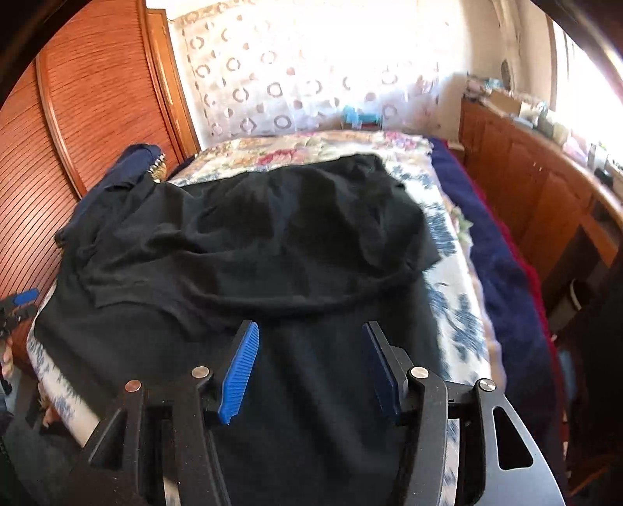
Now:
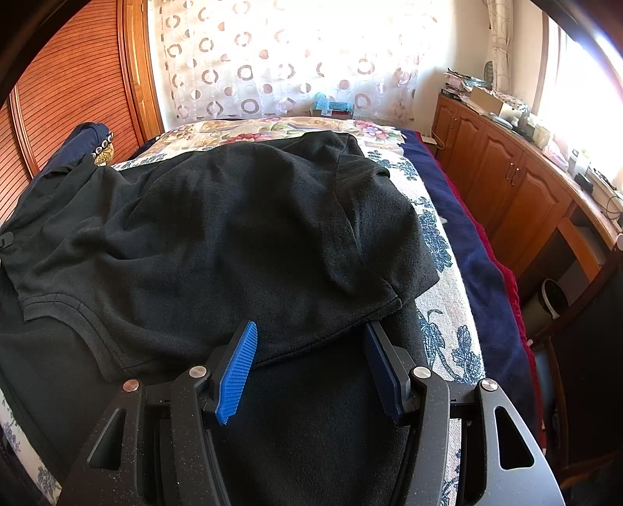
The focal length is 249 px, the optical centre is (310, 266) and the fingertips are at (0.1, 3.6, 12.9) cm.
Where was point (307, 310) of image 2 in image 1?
[349, 281]
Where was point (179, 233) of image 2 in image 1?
[251, 233]
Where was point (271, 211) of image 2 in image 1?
[320, 215]
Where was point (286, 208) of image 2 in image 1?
[331, 213]
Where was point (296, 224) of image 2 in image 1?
[339, 224]
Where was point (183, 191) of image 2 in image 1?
[252, 203]
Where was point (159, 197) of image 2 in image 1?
[232, 207]
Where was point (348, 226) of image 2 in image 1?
[375, 224]
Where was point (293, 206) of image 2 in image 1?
[337, 212]
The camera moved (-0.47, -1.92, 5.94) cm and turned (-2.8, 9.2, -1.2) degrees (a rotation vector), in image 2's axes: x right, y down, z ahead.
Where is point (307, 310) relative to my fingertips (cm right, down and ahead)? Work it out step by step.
In image 1: (349, 281)
Lens distortion: small
Corrected for the turn = (349, 281) rotated by (2.8, -9.2, 1.2) degrees = (308, 269)
Parallax in y = 269 − 310 = -41 px
Pixels from centre = 269 − 266 = 3 px
Depth = (focal length × move down − pixels from centre × move ahead) ÷ parallax = (249 × (-1.92) − 3 × 5.94) ÷ (-41) = (-478.08 − 17.82) ÷ (-41) = -495.9 ÷ (-41) = 12.1 cm
Right of the camera = (x − centre x) × depth ÷ focal length = (307 − 310) × 12.1 ÷ 249 = -0.1 cm
Down from the camera = (y − centre y) × depth ÷ focal length = (310 − 266) × 12.1 ÷ 249 = 2.1 cm
From the fingertips = (right, down, depth) − fingertips = (-0.1, 2.1, 12.1) − (0.1, 3.6, 12.9) = (-0.2, -1.5, -0.8) cm
Is that point where the fingertips would close? maybe
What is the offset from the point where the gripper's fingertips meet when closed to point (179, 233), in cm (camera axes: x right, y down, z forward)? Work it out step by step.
In image 1: (251, 233)
Lens distortion: too large to triangulate
Estimated depth ≈ 15.6 cm
Right of the camera ≈ -9.2 cm
Down from the camera ≈ -2.4 cm
From the fingertips = (right, down, depth) − fingertips = (-9.2, -2.4, 15.6) − (0.1, 3.6, 12.9) = (-9.3, -6.0, 2.7) cm
Is that point where the fingertips would close? no
